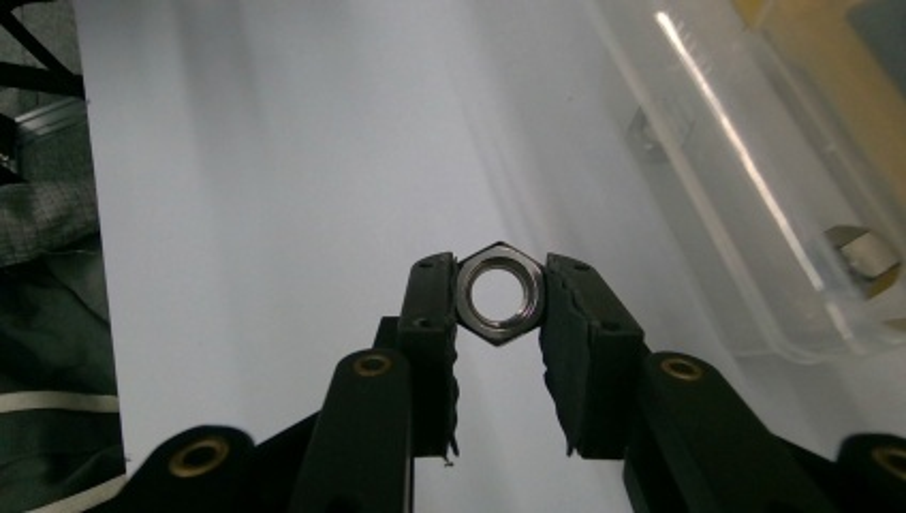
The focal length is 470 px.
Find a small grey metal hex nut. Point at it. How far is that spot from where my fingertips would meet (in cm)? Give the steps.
Where the fingertips would meet: pixel (489, 283), depth: about 11.2 cm
Small grey metal hex nut: pixel (501, 257), depth: about 9.4 cm
Forward = object depth - fingertip depth = 9.4 - 11.2 = -1.8 cm
Right of the fingertips: about 0.1 cm
Down from the fingertips: about -0.6 cm
Straight-line distance = sqrt(forward^2 + right^2 + down^2) = sqrt((-1.8)^2 + 0.1^2 + (-0.6)^2) = 1.9 cm
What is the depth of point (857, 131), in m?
0.182
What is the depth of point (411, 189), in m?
0.219
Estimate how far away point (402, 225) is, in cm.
21.5
